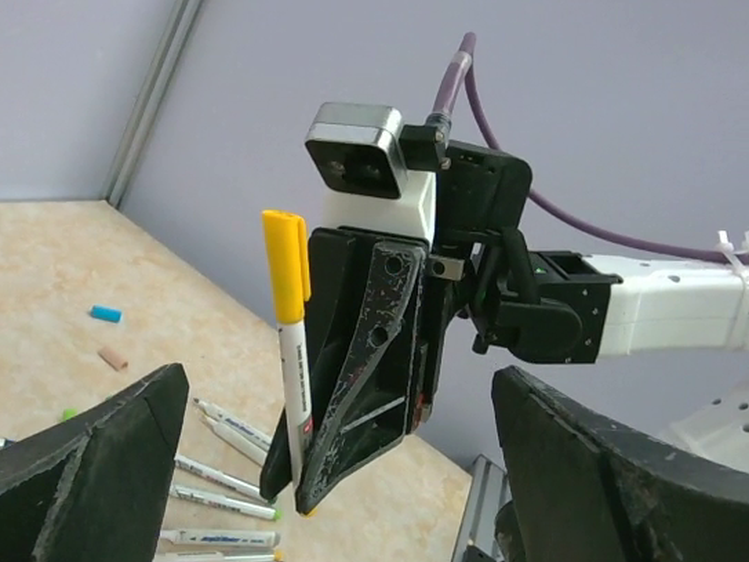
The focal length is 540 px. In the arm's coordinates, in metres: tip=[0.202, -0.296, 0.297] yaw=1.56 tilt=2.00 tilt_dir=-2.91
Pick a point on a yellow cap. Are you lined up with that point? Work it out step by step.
Yellow cap: pixel (283, 227)
Spot straight below the gripper: below the image
Error right in the image ≈ -0.033 m
Error up in the image ≈ 0.049 m
Image right, in the arm's axes = (cos(yaw), sin(yaw)) = (cos(1.56), sin(1.56)) = (0.011, 1.000)
Image up, in the arm's axes = (-sin(yaw), cos(yaw)) = (-1.000, 0.011)
Move = error right * image right + error up * image up = -0.033 * (0.011, 1.000) + 0.049 * (-1.000, 0.011) = (-0.049, -0.032) m
Goal = tip + move = (0.202, -0.296) + (-0.049, -0.032) = (0.153, -0.328) m
Distance to move = sqrt((-0.049)^2 + (-0.032)^2) = 0.059 m
Lined up (within 0.02 m)? 0.059 >= 0.02, so no
